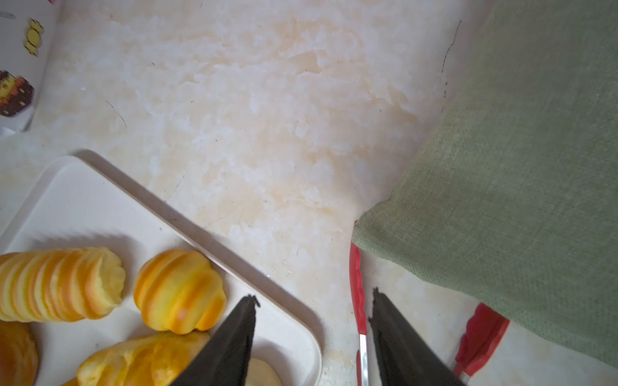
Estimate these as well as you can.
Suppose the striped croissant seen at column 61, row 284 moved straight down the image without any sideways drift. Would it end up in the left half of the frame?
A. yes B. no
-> A
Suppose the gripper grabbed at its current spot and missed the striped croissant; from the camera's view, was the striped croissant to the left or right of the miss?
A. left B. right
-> A
